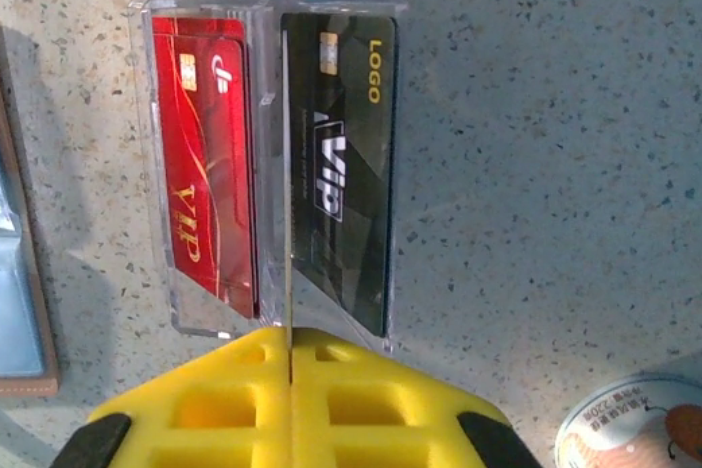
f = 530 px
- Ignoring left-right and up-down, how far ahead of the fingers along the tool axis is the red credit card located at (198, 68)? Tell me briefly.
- Approx. 8.3 cm.
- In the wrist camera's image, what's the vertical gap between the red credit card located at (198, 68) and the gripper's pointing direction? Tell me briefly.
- Just 2.7 cm up.
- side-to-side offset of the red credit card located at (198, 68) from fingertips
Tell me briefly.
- Should be 2.7 cm left.
